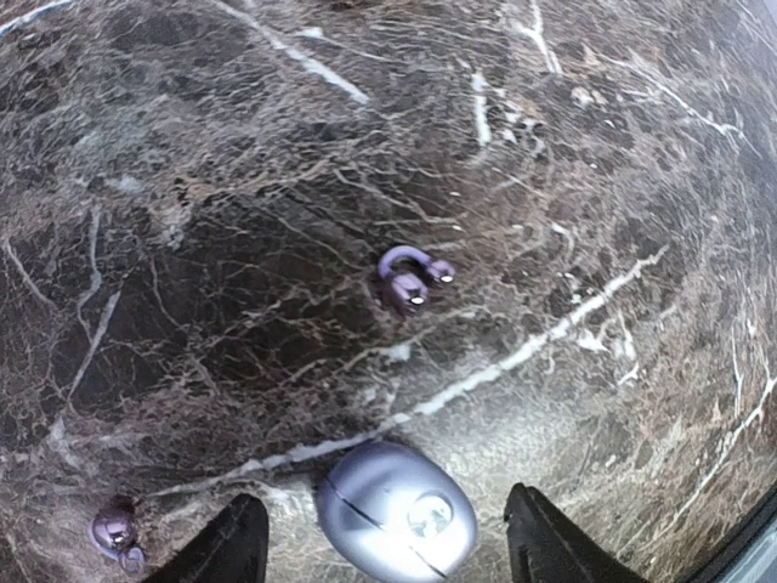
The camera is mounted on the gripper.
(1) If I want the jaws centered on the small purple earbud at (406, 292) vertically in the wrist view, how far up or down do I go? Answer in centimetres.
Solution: up: 3.0
